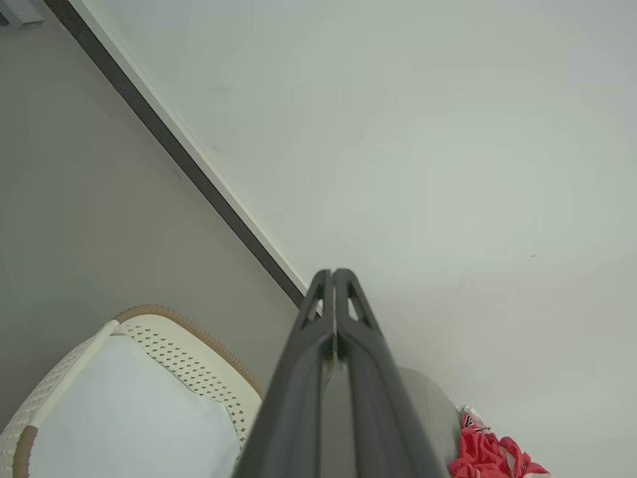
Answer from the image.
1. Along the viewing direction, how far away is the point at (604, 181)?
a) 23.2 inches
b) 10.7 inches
a) 23.2 inches
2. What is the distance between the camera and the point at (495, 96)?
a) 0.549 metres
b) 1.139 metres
a) 0.549 metres
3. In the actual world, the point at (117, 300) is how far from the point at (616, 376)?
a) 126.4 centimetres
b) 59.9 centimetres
a) 126.4 centimetres
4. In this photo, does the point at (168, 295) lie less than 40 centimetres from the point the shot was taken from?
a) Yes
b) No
b) No
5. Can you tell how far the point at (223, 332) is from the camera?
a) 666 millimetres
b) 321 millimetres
a) 666 millimetres
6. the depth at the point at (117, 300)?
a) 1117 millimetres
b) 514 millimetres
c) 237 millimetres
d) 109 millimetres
b) 514 millimetres
